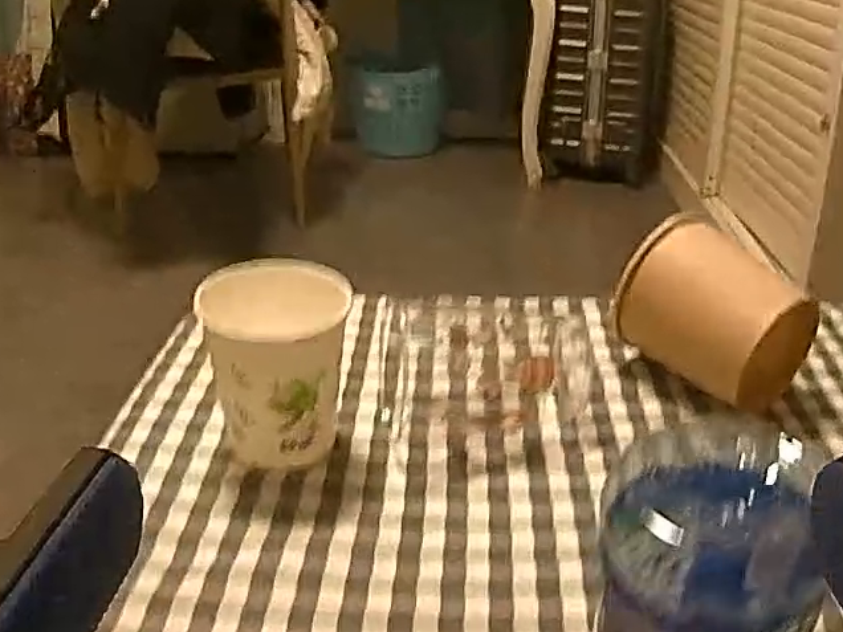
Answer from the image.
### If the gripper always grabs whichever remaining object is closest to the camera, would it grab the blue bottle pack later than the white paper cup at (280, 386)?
no

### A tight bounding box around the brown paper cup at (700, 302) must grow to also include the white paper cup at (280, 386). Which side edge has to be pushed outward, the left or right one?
left

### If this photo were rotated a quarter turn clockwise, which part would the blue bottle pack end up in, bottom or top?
bottom

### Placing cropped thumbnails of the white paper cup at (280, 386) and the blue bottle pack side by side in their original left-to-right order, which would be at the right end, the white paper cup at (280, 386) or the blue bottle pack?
the blue bottle pack

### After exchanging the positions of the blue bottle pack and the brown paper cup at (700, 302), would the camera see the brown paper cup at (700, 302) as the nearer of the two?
yes

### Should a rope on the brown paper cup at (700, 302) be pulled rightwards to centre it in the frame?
no

